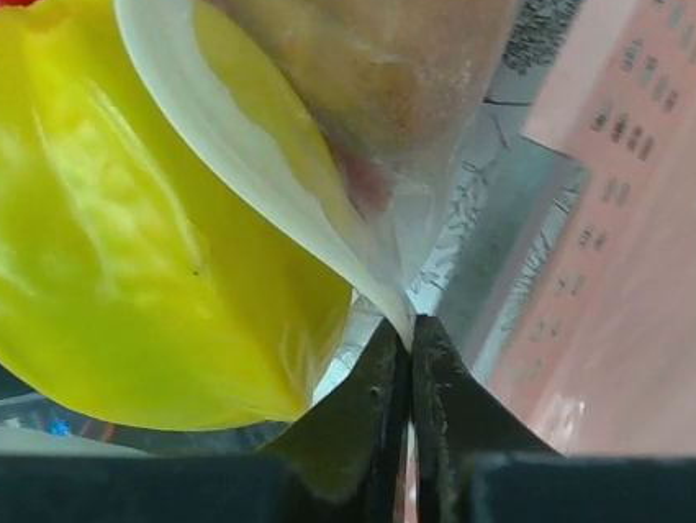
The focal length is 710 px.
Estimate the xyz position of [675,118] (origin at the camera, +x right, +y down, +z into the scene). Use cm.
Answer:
(9.6, -4.2, 19.8)

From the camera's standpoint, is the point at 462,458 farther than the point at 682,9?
No

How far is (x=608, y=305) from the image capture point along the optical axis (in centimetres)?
21.9

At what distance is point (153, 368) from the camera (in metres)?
0.13

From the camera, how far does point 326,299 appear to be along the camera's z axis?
138 millimetres

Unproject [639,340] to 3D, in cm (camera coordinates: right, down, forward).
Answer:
(9.1, 2.5, 21.4)

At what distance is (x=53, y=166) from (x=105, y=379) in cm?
3.9

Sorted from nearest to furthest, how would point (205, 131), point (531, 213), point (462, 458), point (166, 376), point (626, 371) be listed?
point (462, 458), point (205, 131), point (166, 376), point (531, 213), point (626, 371)

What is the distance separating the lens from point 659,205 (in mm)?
211

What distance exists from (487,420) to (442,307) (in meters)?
0.08

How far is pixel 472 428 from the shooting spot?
8.5 centimetres

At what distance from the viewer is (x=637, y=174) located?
19.6 centimetres

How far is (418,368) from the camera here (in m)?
0.11

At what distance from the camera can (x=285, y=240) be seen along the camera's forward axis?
12.6 centimetres

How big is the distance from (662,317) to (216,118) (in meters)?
0.16

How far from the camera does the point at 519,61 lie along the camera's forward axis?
237mm

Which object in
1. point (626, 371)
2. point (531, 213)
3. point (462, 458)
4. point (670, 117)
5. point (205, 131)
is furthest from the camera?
point (626, 371)

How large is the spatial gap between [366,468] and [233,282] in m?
0.05

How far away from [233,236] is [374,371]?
3.1cm

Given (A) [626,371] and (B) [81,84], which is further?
(A) [626,371]

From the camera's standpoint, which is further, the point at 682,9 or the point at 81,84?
the point at 682,9

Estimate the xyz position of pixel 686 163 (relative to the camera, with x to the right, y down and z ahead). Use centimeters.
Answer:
(10.4, -3.0, 20.6)
